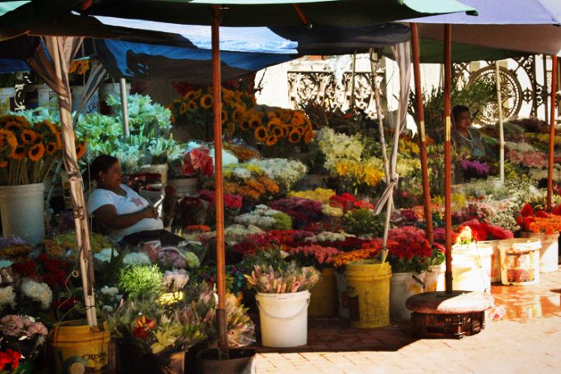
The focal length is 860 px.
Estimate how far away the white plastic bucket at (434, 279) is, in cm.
785.2
